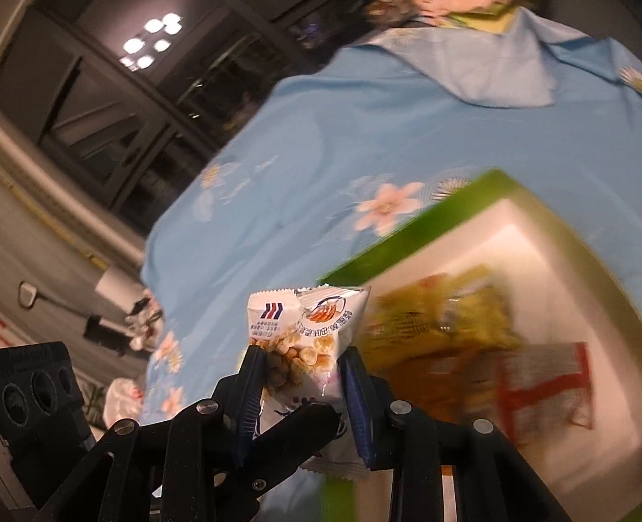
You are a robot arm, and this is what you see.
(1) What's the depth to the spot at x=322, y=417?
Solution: 9.0cm
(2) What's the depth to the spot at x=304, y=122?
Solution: 54.6cm
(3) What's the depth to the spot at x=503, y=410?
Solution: 12.0cm
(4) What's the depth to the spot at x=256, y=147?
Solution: 58.9cm
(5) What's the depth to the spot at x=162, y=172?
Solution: 118.4cm
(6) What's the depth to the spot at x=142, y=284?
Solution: 120.1cm
